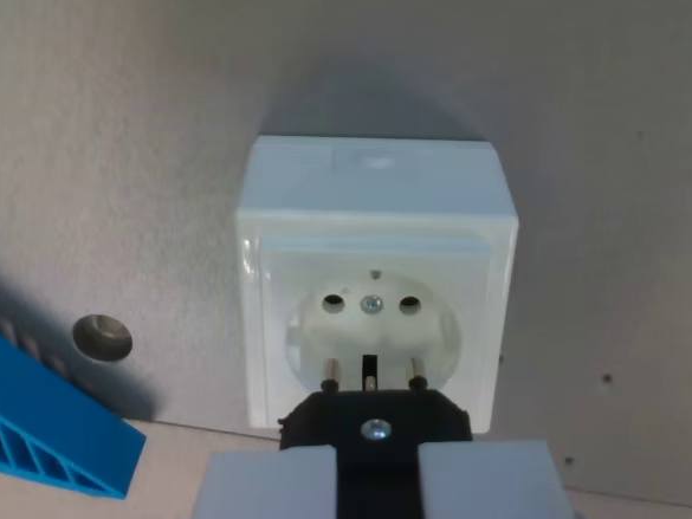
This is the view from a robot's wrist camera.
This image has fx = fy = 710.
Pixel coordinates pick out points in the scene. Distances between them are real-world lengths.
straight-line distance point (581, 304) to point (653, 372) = 3.7 cm
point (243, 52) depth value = 18.0 cm
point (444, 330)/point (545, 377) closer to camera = Point (444, 330)
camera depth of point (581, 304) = 21.3 cm
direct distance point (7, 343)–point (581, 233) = 17.0 cm
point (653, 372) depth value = 22.4 cm
